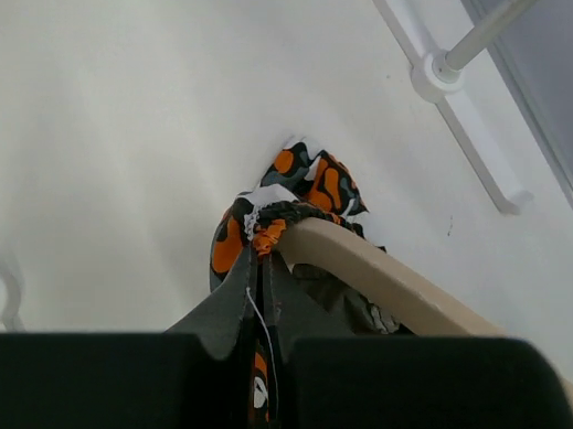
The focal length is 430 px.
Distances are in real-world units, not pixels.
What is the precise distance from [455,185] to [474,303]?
0.437 ft

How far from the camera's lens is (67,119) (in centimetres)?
40.6

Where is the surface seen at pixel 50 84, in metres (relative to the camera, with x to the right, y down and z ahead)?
(-0.233, -0.129, 0.410)

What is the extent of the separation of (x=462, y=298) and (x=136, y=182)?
1.176 feet

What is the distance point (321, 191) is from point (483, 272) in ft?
0.689

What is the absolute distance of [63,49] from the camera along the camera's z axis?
42.3 cm

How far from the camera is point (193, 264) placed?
0.403 meters

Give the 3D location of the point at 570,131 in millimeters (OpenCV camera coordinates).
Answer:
(377, -111, 581)

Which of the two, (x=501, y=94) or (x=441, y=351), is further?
(x=501, y=94)

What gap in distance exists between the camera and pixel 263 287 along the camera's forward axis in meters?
0.108

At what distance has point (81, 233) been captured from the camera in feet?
1.257

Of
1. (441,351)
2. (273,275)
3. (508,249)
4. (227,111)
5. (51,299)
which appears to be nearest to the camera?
(441,351)

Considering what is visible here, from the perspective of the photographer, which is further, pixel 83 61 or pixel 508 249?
pixel 508 249

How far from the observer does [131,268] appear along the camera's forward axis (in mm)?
387

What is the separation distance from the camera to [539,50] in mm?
585

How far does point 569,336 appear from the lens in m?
0.490

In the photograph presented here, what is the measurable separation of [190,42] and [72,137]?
16.3 centimetres

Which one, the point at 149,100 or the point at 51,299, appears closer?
the point at 51,299

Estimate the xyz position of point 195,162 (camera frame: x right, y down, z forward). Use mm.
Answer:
(-91, -52, 428)

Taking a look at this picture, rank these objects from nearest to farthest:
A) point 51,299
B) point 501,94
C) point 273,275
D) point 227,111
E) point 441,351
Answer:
point 441,351 < point 273,275 < point 51,299 < point 227,111 < point 501,94

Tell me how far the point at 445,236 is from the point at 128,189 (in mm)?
339

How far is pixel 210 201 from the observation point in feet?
1.386

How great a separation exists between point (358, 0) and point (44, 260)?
0.463 metres
